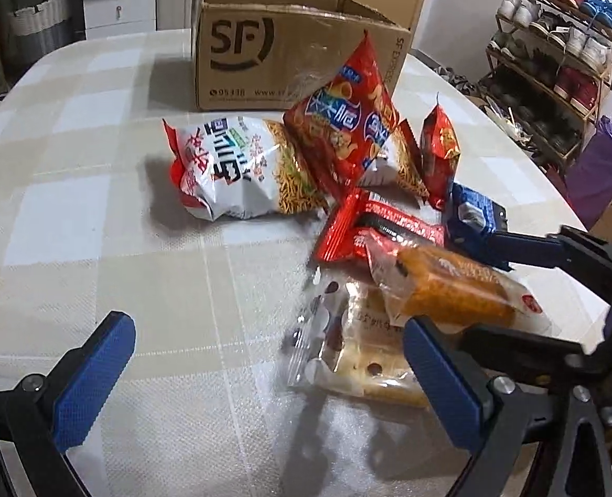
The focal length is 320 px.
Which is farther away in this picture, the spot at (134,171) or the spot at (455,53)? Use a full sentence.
Of the two, the spot at (134,171) and the spot at (455,53), the farther is the spot at (455,53).
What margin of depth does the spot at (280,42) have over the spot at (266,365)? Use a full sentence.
From the camera, the spot at (280,42) is more distant than the spot at (266,365) by 69 millimeters.
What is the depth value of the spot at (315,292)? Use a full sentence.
The z-distance from the camera to the spot at (315,292) is 165 millimeters.
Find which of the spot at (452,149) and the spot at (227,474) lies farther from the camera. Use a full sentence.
Out of the spot at (452,149) and the spot at (227,474), the one further from the camera is the spot at (452,149).
